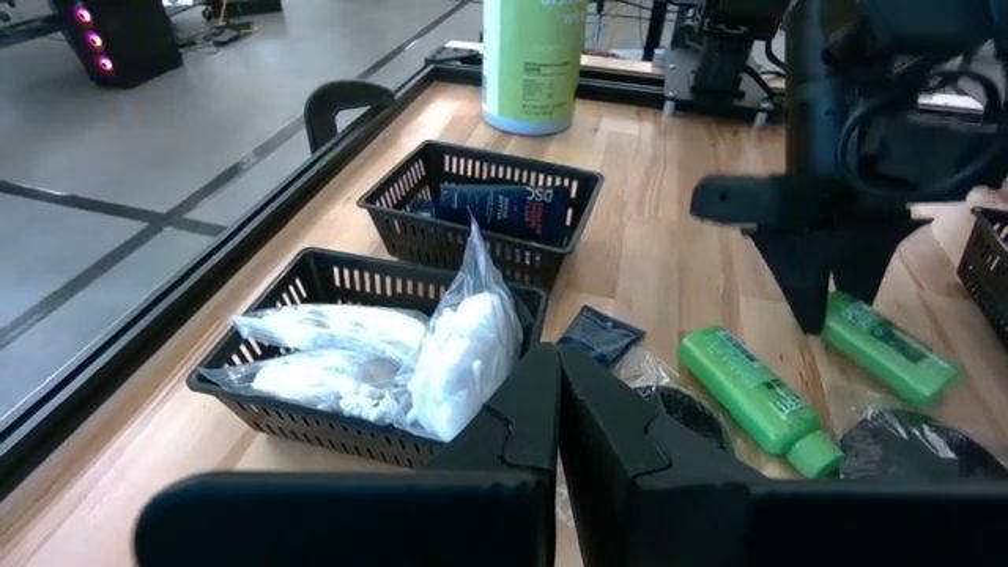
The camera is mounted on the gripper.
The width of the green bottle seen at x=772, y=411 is 3.3 cm.
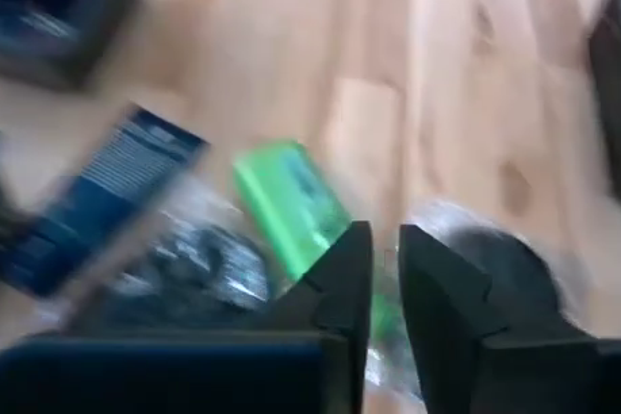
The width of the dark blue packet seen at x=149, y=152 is 3.0 cm.
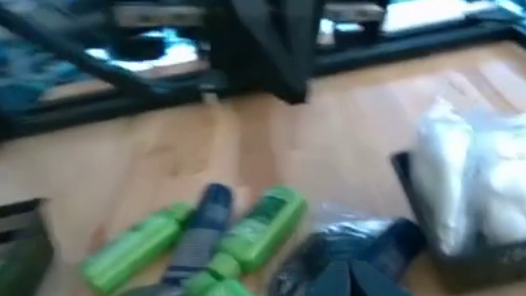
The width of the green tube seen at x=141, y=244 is 3.1 cm.
